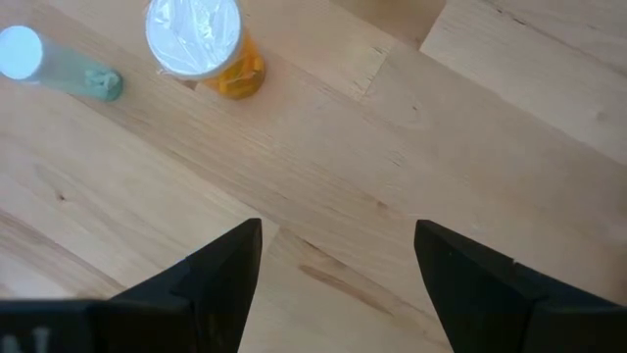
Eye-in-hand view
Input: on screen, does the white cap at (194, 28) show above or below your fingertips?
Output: above
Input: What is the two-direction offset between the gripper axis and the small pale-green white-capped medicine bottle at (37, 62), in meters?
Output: 0.146 metres left, then 0.054 metres up
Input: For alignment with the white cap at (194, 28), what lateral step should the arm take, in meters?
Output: 0.064 metres left
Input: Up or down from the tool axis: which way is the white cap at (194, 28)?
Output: up
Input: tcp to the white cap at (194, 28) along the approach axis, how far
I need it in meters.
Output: 0.061 metres
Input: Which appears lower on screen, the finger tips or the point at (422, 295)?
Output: the point at (422, 295)
